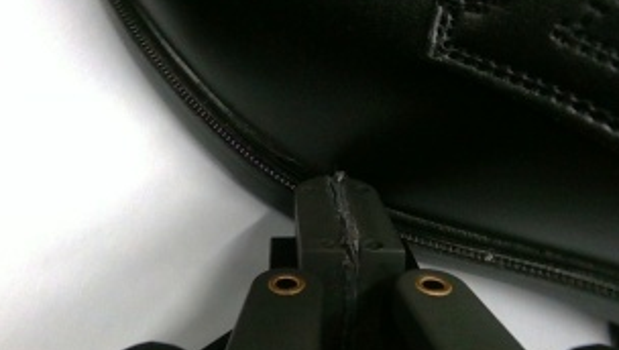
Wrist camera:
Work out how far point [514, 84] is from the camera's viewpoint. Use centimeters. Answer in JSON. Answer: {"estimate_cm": 9.7}
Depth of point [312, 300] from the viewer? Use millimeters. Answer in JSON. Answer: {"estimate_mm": 69}
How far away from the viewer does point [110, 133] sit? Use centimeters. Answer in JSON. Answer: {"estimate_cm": 14.9}
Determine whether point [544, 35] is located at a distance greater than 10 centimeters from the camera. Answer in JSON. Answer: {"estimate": false}
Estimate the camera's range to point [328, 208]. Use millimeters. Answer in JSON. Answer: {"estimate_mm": 93}
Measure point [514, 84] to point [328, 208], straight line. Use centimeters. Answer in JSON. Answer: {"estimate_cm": 4.8}
